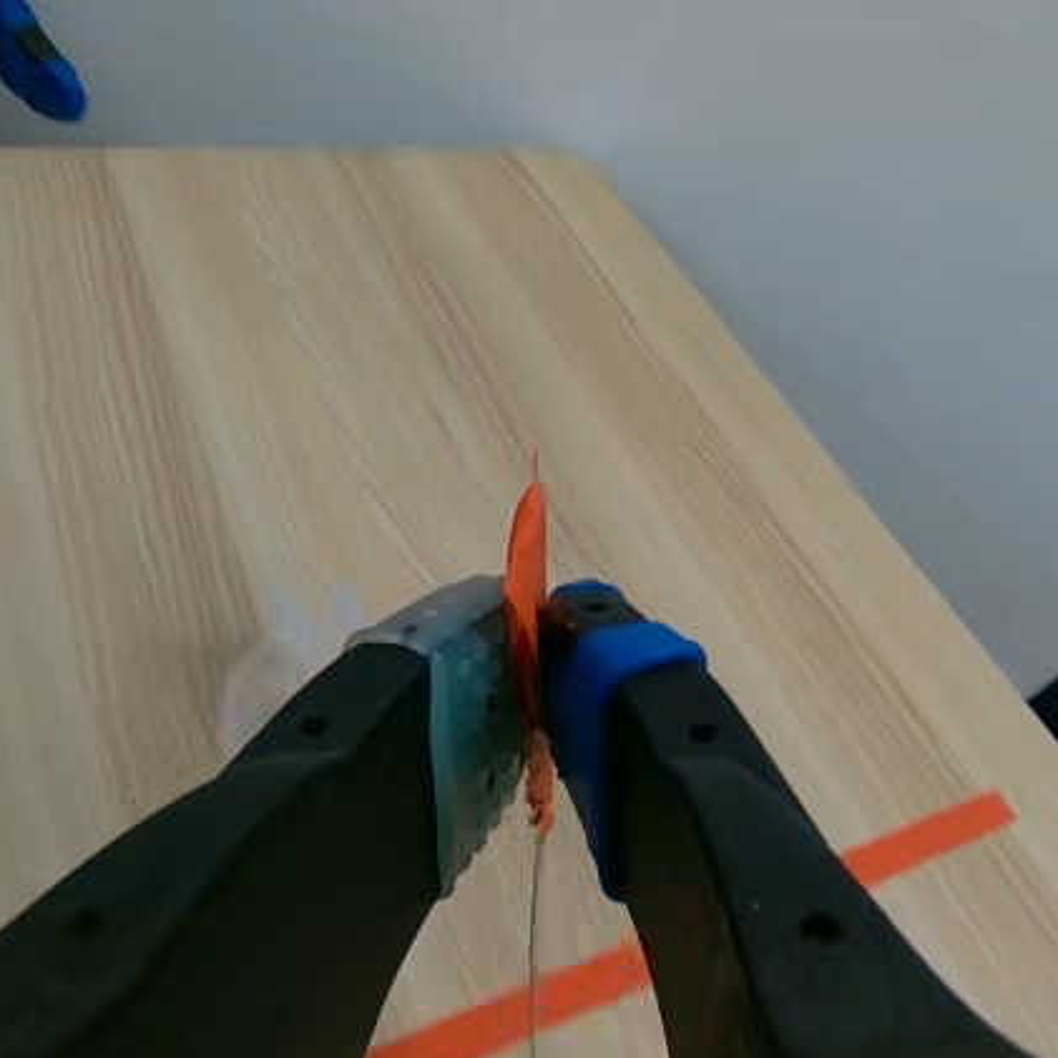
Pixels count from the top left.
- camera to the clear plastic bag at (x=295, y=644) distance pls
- 47.7cm
